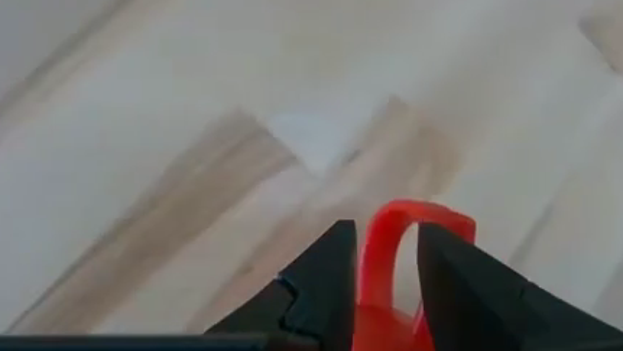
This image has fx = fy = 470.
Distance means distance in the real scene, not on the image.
spatial distance point (3, 114) to point (44, 91) - 15 millimeters
nearest to cam (point (499, 129)|point (59, 311)) - point (59, 311)
point (2, 241) depth from viewpoint - 169 millimeters
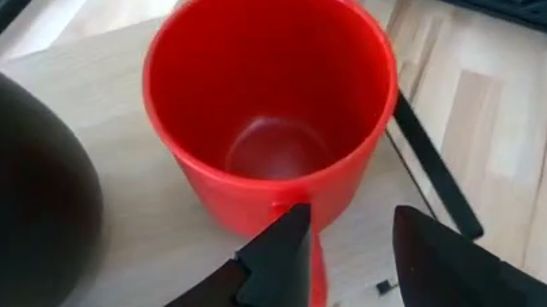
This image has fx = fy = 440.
spatial distance point (513, 185) to point (11, 216) - 382 millimeters
nearest to cam (point (400, 193)|point (43, 271)) - point (43, 271)
point (233, 195) depth from viewpoint - 143 millimeters
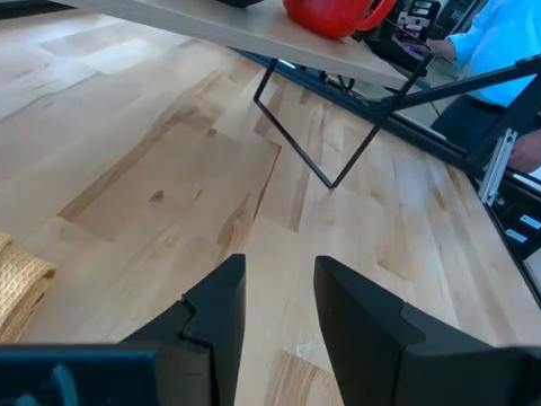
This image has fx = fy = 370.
spatial distance point (283, 361) to point (348, 44) - 310 millimeters
nearest to cam (point (283, 361)|point (348, 44)) - point (283, 361)
point (308, 212) depth from viewpoint - 319 millimeters
